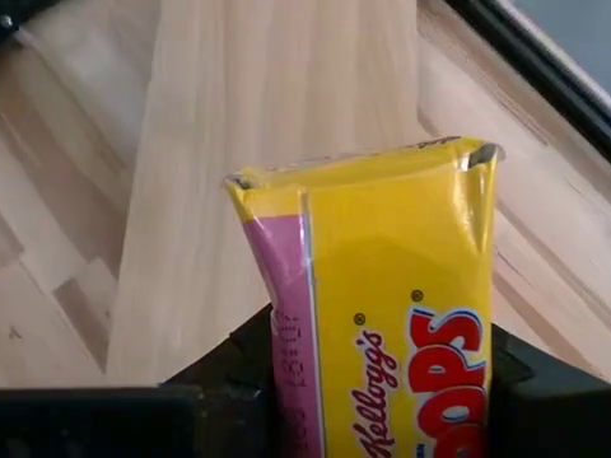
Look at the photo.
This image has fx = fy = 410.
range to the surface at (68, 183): 33.8 cm.
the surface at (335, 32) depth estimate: 30.4 cm.
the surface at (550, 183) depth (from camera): 31.5 cm.
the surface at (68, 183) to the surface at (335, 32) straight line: 24.1 cm.
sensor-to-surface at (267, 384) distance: 6.1 cm.
